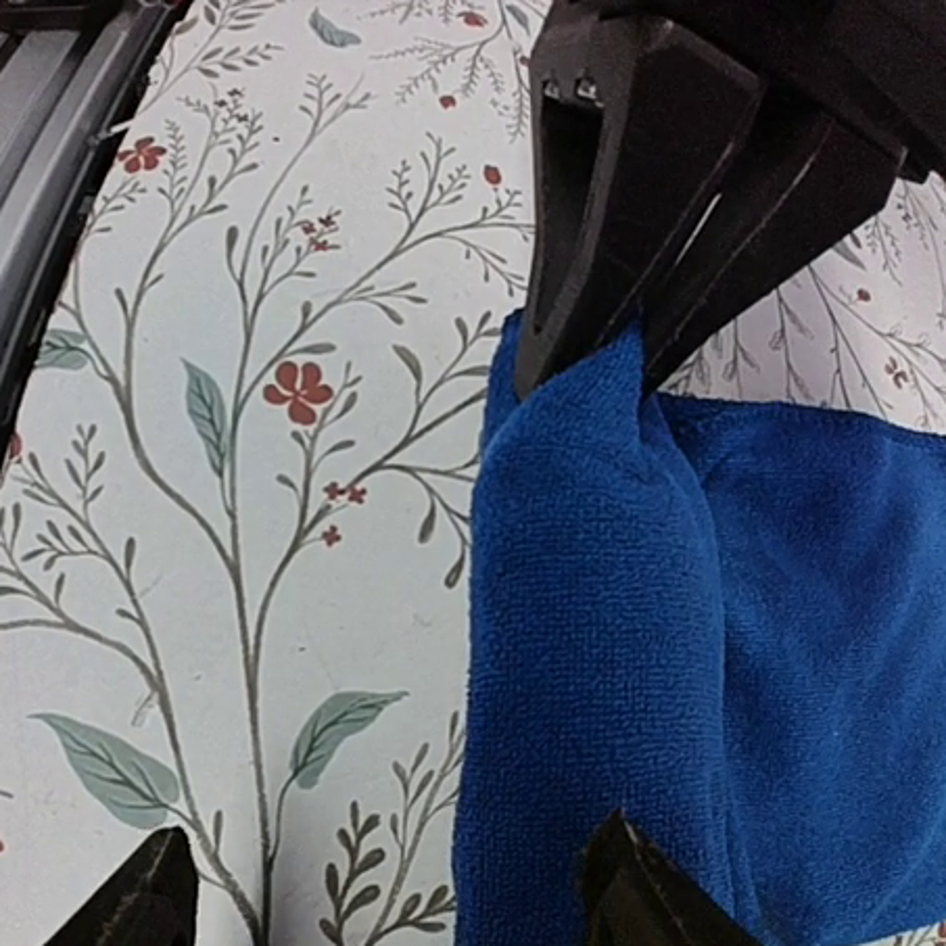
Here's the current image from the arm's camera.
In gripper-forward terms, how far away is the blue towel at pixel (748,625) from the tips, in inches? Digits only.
2.1

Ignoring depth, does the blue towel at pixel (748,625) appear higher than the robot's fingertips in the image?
yes

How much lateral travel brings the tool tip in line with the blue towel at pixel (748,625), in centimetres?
right 8.0

